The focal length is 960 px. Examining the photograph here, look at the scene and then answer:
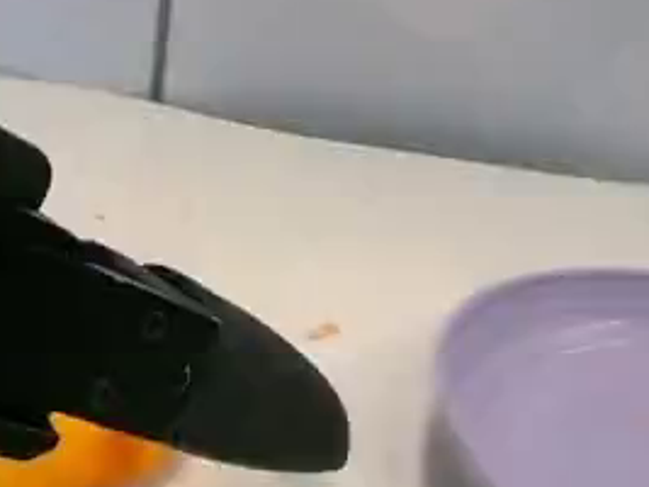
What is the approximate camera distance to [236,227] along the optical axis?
1.296 ft

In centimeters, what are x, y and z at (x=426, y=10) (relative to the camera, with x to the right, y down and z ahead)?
(5.5, -12.6, 51.6)

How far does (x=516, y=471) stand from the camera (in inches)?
10.13

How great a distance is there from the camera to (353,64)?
530 millimetres

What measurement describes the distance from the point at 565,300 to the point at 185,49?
291 millimetres

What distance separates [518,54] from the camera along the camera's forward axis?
1.724ft

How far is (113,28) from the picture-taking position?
528 mm

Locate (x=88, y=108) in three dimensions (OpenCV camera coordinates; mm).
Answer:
(-131, -75, 521)

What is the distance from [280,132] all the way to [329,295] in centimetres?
20.3

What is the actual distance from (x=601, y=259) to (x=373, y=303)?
0.13 meters

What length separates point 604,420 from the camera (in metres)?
0.29

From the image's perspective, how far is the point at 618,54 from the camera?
1.719 ft

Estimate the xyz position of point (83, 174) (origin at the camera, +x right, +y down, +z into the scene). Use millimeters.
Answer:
(-109, -31, 425)

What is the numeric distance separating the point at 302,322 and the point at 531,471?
9.5cm

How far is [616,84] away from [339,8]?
0.15m

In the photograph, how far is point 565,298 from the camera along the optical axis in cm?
31.8

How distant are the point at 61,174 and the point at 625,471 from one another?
0.26 metres

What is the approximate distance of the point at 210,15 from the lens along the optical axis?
522 mm
